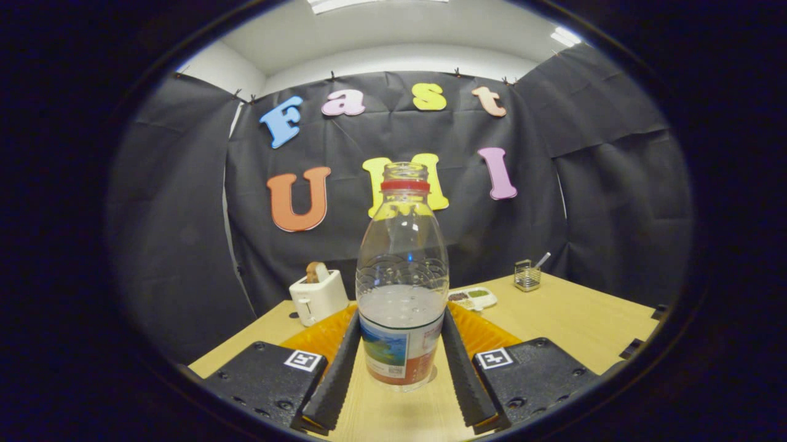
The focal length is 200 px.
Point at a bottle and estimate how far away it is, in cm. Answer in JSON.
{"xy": [403, 256], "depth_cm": 10.2}
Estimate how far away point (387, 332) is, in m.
0.098
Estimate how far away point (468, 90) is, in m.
0.909
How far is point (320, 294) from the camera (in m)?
0.480
